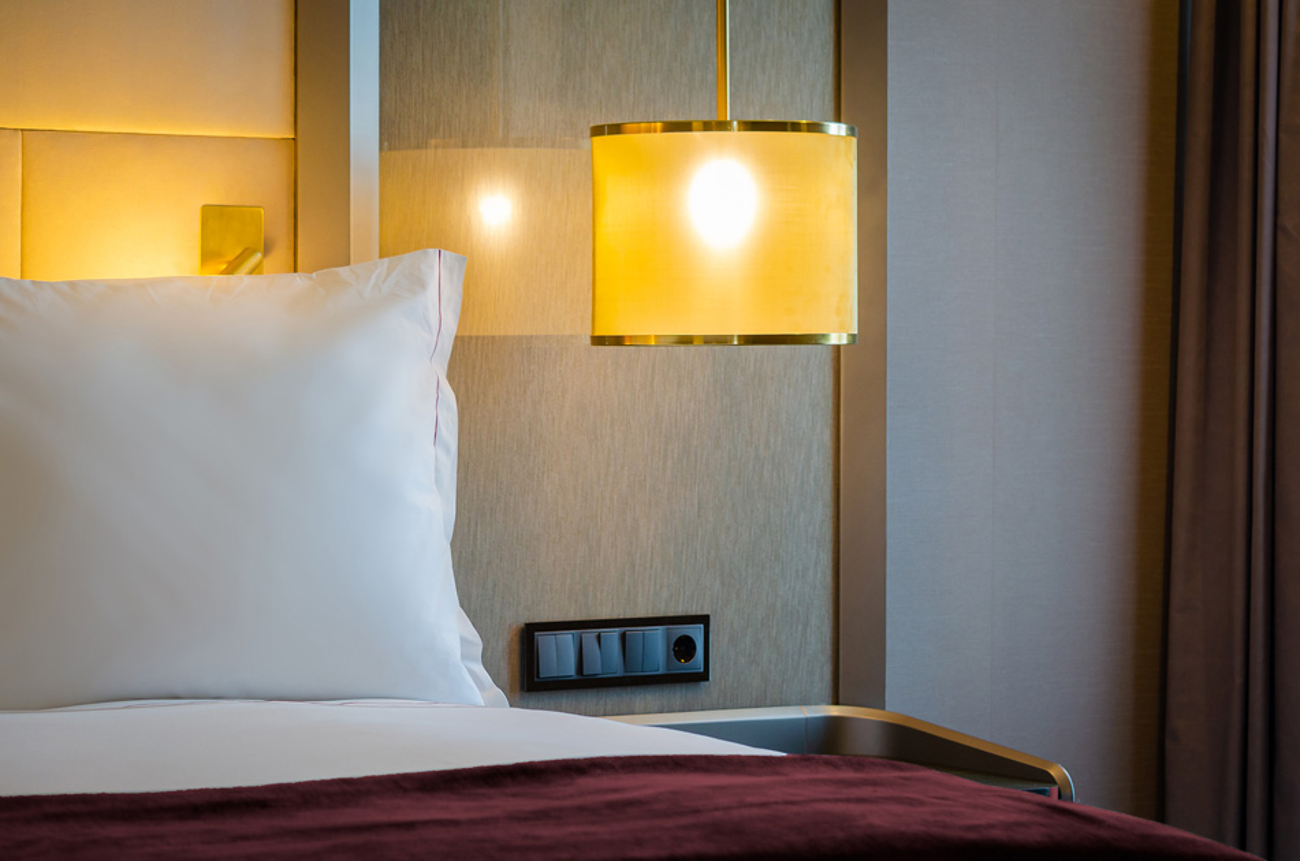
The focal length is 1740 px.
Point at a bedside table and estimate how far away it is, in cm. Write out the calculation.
Pixel: (871, 742)
Opposite edges: (613, 718), (1068, 775)
Size in the image = sqrt((1068 - 613)^2 + (775 - 718)^2) = 459 px
Actual size: about 54.9 cm
Depth = focal length * actual size / size in the image = 1740 * 54.9 / 459 = 208.1 cm
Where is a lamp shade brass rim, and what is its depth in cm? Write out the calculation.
Pixel: (726, 126)
Opposite edges: (592, 126), (855, 126)
Size in the image = 855 - 592 = 263 px
Actual size: about 27.9 cm
Depth = focal length * actual size / size in the image = 1740 * 27.9 / 263 = 184.6 cm
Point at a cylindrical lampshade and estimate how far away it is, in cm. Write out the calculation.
Pixel: (723, 233)
Opposite edges: (595, 233), (855, 233)
Size in the image = 855 - 595 = 260 px
Actual size: about 27.6 cm
Depth = focal length * actual size / size in the image = 1740 * 27.6 / 260 = 184.7 cm
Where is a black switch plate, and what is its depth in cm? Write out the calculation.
Pixel: (624, 675)
Opposite edges: (521, 658), (710, 648)
Size in the image = sqrt((710 - 521)^2 + (658 - 648)^2) = 189 px
Actual size: about 22.9 cm
Depth = focal length * actual size / size in the image = 1740 * 22.9 / 189 = 210.8 cm
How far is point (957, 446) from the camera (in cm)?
217.9
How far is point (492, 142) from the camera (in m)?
2.063
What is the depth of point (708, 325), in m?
1.837
